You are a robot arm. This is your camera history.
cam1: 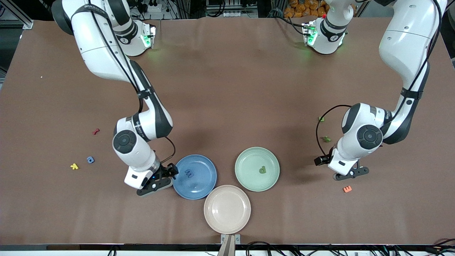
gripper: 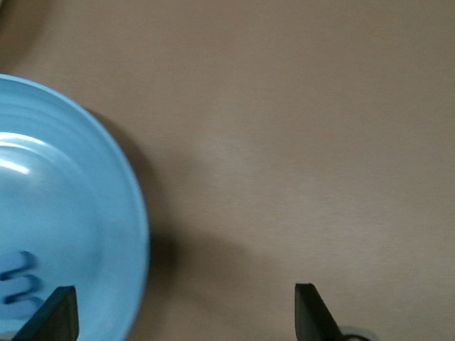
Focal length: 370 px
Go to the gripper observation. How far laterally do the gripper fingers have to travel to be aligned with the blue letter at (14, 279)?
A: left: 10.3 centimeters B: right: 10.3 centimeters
A
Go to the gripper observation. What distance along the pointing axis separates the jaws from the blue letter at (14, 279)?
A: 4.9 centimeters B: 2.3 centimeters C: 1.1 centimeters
A
